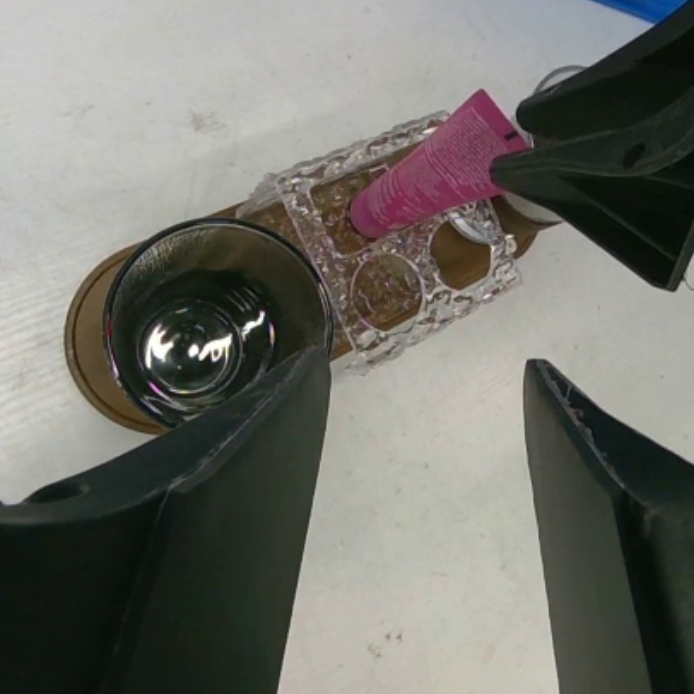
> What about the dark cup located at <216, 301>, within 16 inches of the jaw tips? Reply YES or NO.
YES
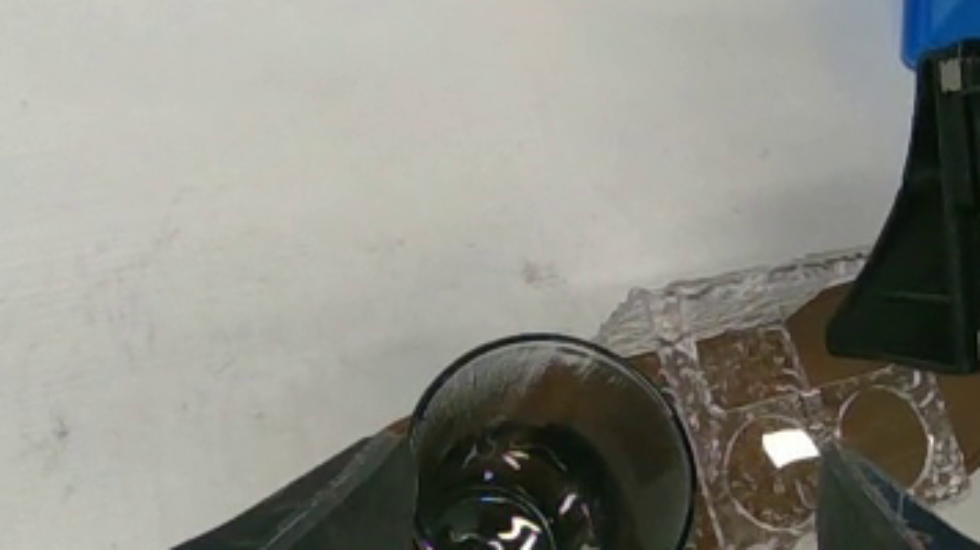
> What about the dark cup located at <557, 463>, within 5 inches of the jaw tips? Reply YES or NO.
NO
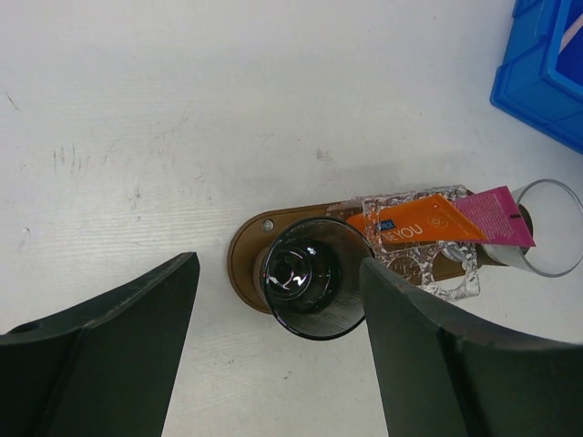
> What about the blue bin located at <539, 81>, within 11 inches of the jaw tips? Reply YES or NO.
NO
